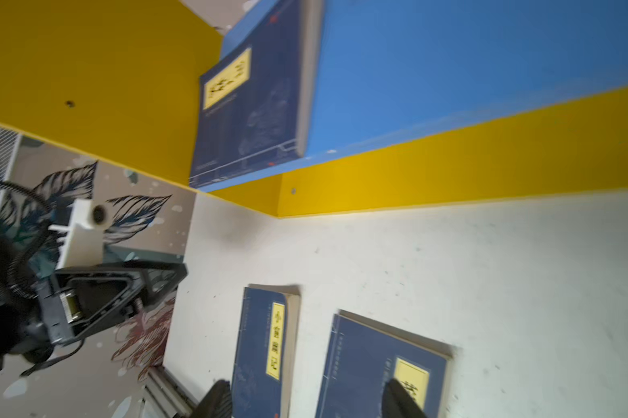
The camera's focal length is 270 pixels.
During a right-to-left gripper sweep in the camera's view, is the navy book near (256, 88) reached before or after the gripper's present spot?

after

If the gripper moved sideways into the navy book, which side of the gripper, right or left, would lead into the contact, as the camera sees it?

left

